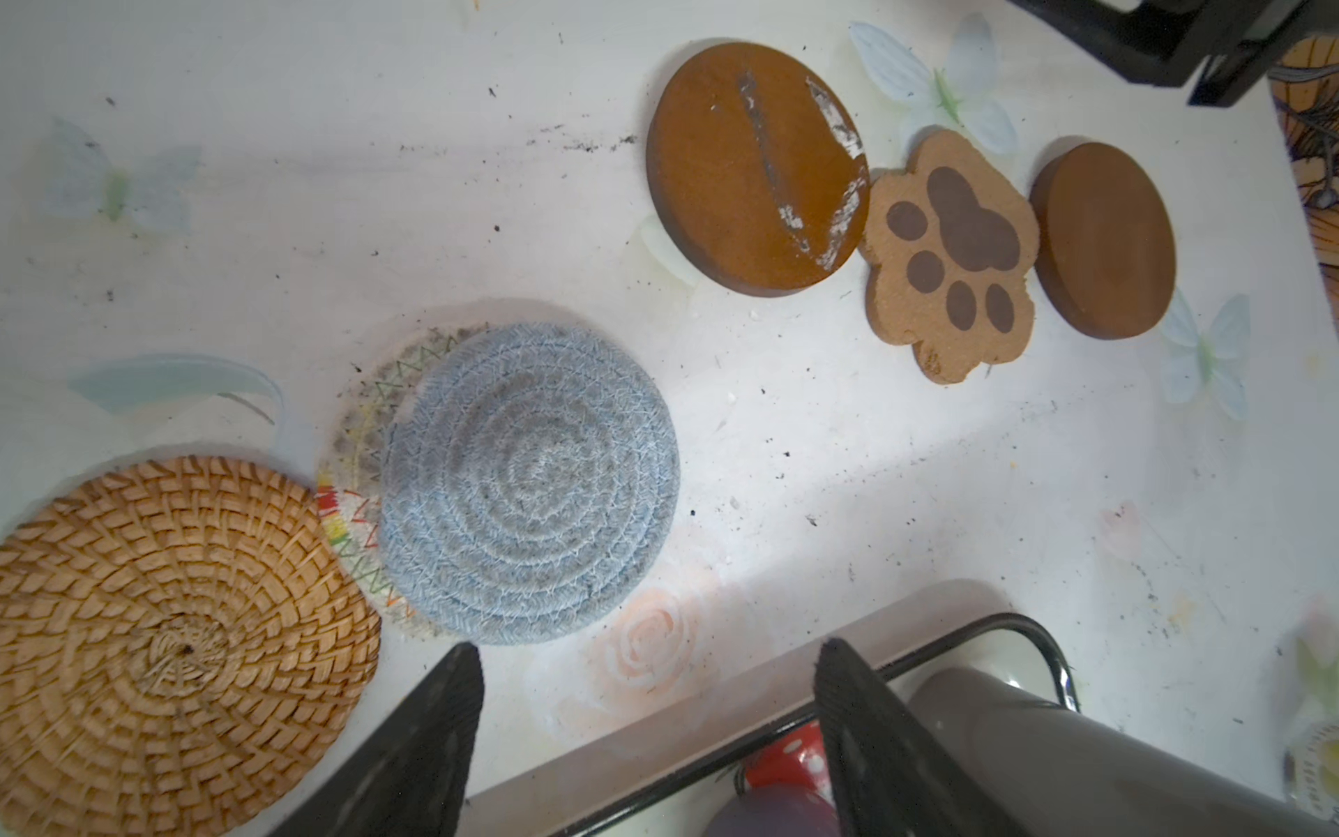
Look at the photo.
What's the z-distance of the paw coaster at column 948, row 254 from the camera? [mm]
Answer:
245
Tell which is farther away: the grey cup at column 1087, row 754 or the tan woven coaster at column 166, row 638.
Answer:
grey cup
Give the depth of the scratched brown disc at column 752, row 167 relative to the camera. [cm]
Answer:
21.2
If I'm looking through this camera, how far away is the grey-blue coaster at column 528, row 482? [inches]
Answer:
6.7
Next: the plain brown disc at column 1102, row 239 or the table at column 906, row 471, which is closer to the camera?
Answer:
table
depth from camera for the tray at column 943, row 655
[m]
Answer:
0.218
